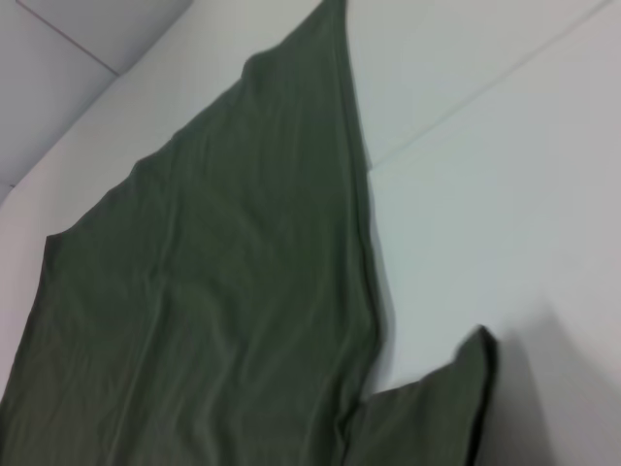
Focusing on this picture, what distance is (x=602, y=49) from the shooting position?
1.036ft

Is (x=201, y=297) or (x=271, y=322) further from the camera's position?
(x=201, y=297)

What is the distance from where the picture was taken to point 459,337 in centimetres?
29.2

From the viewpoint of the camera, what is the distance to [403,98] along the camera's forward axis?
0.417 m

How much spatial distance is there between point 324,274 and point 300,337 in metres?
0.044

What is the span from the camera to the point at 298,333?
0.372m

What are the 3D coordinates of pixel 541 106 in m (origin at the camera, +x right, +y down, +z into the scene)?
(0.124, -0.071, 0.326)

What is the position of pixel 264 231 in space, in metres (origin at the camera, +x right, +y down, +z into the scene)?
(-0.041, -0.003, 0.461)

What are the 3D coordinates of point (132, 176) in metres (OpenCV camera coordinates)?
(-0.227, -0.073, 0.732)

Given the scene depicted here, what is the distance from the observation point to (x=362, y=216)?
0.384 metres

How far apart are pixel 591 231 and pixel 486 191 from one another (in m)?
0.066

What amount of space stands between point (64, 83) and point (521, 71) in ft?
2.821

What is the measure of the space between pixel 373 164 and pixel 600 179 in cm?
15.8

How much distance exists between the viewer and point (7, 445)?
604 mm

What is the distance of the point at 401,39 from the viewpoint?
1.491 ft

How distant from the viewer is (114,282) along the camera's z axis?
61.3 centimetres

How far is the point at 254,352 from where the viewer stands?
394 millimetres

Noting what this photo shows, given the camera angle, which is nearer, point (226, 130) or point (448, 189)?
point (448, 189)

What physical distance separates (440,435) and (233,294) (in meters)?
0.217

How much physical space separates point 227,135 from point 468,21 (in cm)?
27.2

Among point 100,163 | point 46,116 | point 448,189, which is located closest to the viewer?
point 448,189

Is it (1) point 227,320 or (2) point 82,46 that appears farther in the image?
(2) point 82,46

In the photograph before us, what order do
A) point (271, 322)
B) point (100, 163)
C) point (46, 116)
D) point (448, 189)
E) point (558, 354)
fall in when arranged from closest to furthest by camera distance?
point (558, 354), point (448, 189), point (271, 322), point (100, 163), point (46, 116)
